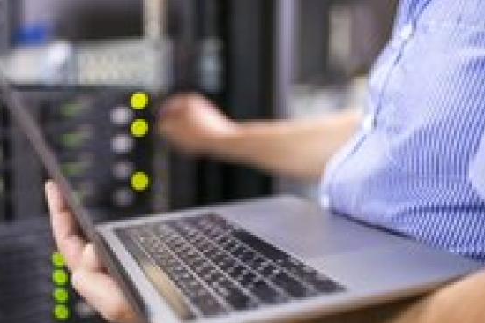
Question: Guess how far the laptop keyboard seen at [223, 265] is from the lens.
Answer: I'd say 101.4 centimeters.

